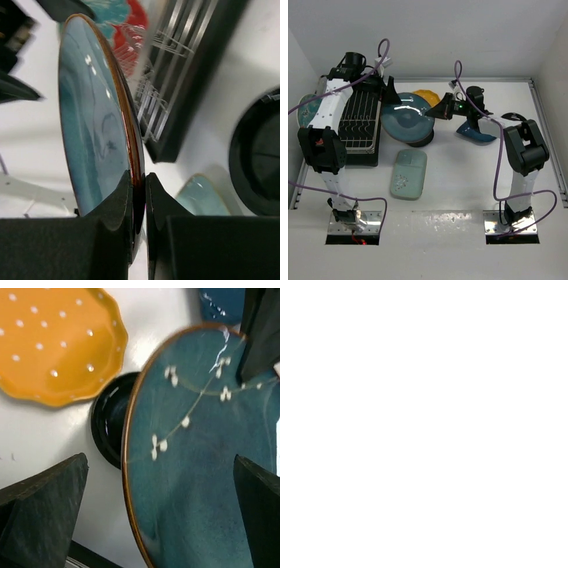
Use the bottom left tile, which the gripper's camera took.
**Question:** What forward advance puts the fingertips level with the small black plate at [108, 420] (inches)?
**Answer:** 6.2 in

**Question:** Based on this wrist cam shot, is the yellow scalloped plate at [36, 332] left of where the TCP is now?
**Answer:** yes

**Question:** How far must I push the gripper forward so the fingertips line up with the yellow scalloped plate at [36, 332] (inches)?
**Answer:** 9.2 in

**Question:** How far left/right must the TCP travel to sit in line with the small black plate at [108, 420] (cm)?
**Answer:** left: 7.9 cm

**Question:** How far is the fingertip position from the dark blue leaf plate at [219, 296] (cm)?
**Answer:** 38.8 cm

